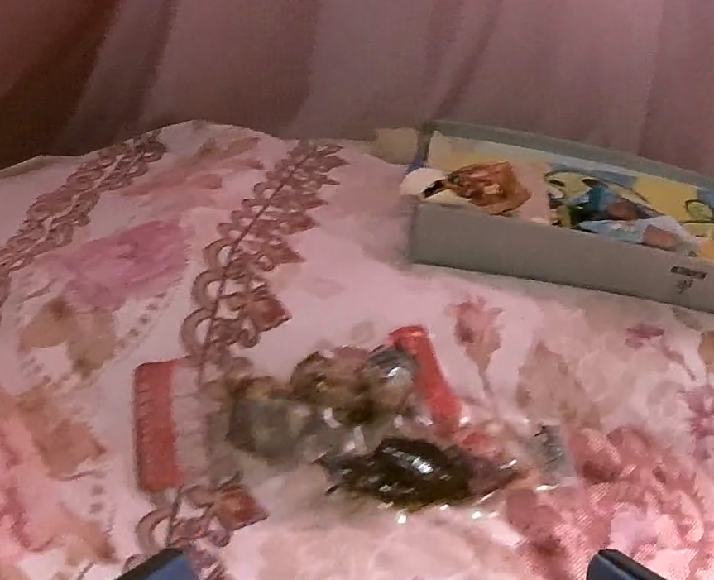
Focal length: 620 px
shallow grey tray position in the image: (x=634, y=266)
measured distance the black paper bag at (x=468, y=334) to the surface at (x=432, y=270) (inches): Black paper bag not found.
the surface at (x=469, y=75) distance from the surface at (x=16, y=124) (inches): 18.7
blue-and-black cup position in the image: No blue-and-black cup in view.
